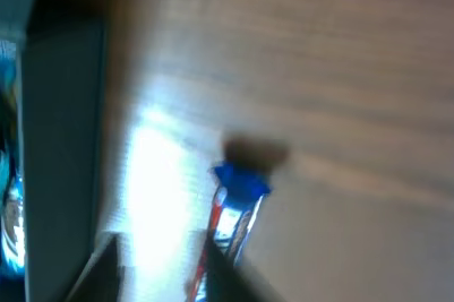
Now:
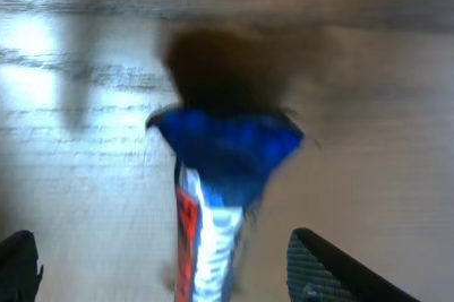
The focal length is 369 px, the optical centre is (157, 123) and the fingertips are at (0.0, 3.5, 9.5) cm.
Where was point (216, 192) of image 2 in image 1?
[232, 201]
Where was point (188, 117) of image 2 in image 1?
[226, 170]
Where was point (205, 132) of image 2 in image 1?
[231, 178]
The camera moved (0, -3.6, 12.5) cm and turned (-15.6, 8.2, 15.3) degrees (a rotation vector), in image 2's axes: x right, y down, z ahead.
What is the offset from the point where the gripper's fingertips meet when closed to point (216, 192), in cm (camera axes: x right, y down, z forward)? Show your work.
Match in image 1: (232, 201)
Lens distortion: small
Corrected for the turn = (232, 201) rotated by (15.6, -8.2, -15.3) degrees = (182, 85)
Shift in y = 85 - 192 = -107 px
Pixels from centre = 85 - 123 = -38 px
Depth = (focal length * move down - pixels from centre * move ahead) / shift = (369 * (-3.6) - (-38) * 12.5) / (-107) = (-1328.4 - (-475)) / (-107) = -853.4 / (-107) = 8.0 cm
Right of the camera = (x - centre x) * depth / focal length = (216 - 157) * 8.0 / 369 = 1.3 cm
Down from the camera = (y - centre y) * depth / focal length = (192 - 123) * 8.0 / 369 = 1.5 cm
Offset = (right, down, depth) - fingertips = (1.3, 1.5, 8.0) - (0.0, 3.5, 9.5) = (1.3, -2.0, -1.5) cm
Is that point where the fingertips would close? no
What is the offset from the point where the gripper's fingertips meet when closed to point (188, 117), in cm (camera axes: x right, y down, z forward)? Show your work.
Match in image 1: (226, 170)
Lens distortion: small
Corrected for the turn = (226, 170) rotated by (15.6, -8.2, -15.3) degrees = (169, 57)
Shift in y = 57 - 117 = -60 px
Pixels from centre = 57 - 123 = -66 px
Depth = (focal length * move down - pixels from centre * move ahead) / shift = (369 * (-3.6) - (-66) * 12.5) / (-60) = (-1328.4 - (-825)) / (-60) = -503.4 / (-60) = 8.4 cm
Right of the camera = (x - centre x) * depth / focal length = (188 - 157) * 8.4 / 369 = 0.7 cm
Down from the camera = (y - centre y) * depth / focal length = (117 - 123) * 8.4 / 369 = -0.1 cm
Offset = (right, down, depth) - fingertips = (0.7, -0.1, 8.4) - (0.0, 3.5, 9.5) = (0.7, -3.6, -1.1) cm
Is that point where the fingertips would close? no
